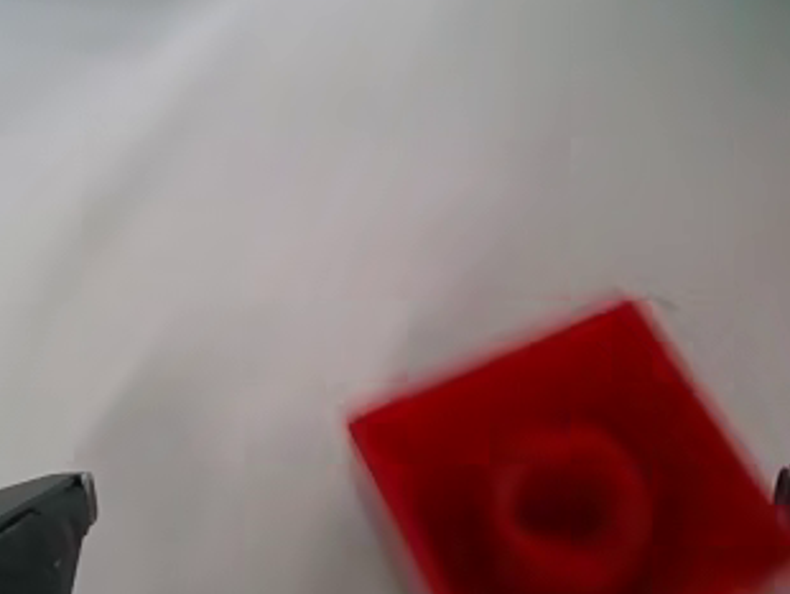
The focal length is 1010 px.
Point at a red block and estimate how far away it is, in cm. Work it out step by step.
Position in the image: (587, 526)
Opposite edges: (420, 585), (723, 433)
Span in the image = √((723 − 420)² + (585 − 433)²) = 339 px
Real span ≈ 3.5 cm
Depth = focal length × real span ÷ span in the image = 1010 × 3.5 ÷ 339 = 10.4 cm
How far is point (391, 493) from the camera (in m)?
0.110
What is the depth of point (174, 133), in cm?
14.7
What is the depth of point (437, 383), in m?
0.111
